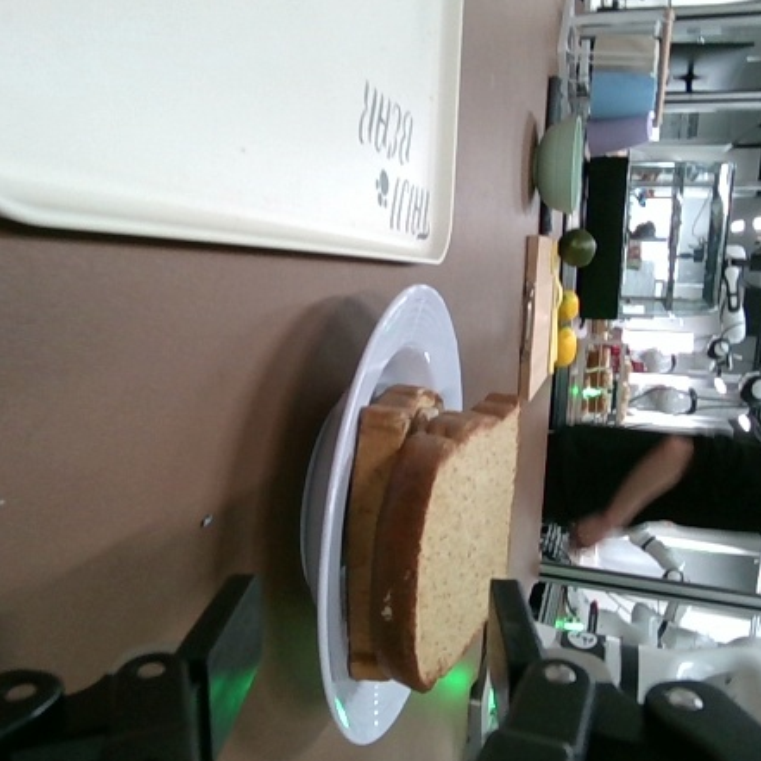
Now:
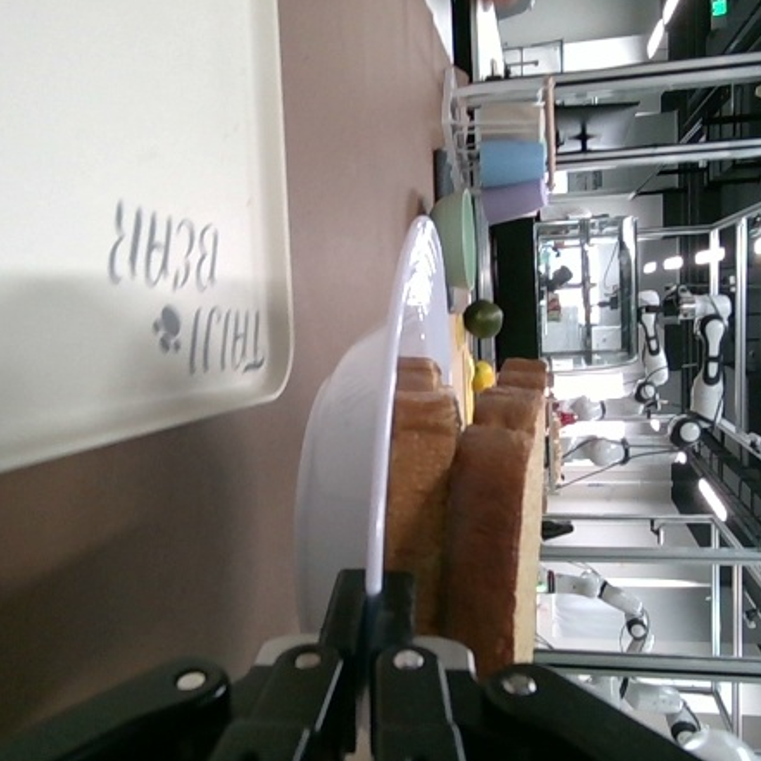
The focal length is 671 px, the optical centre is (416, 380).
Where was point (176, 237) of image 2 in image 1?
[392, 117]
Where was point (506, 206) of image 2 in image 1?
[610, 139]
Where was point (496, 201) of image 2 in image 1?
[601, 133]
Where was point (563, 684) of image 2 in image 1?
on the gripper
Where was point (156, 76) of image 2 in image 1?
out of view
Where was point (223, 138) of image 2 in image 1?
[421, 41]
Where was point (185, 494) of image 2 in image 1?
hidden
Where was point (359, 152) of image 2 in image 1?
[498, 69]
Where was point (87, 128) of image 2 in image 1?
[356, 21]
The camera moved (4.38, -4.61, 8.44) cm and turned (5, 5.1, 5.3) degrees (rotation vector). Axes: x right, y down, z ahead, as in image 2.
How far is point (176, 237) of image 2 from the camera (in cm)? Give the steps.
Same point in image 1: (392, 117)
Lens distortion: small
Corrected for the turn = (392, 117) rotated by (-5, -5.1, -5.3) degrees = (312, 186)
Shift in x = 312 - 176 = 136 px
Pixels from centre = 312 - 416 = -104 px
Depth = (focal length * move right - pixels from centre * move ahead) / shift = (671 * 4.38 - (-104) * 8.44) / 136 = (2938.98 - (-877.76)) / 136 = 3816.74 / 136 = 28.1 cm
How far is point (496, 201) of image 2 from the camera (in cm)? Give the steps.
Same point in image 1: (601, 133)
Lens distortion: small
Corrected for the turn = (601, 133) rotated by (-5, -5.1, -5.3) degrees = (514, 189)
Shift in x = 514 - 496 = 18 px
Pixels from centre = 514 - 416 = 98 px
Depth = (focal length * move right - pixels from centre * move ahead) / shift = (671 * 4.38 - 98 * 8.44) / 18 = (2938.98 - 827.12) / 18 = 2111.86 / 18 = 117.3 cm
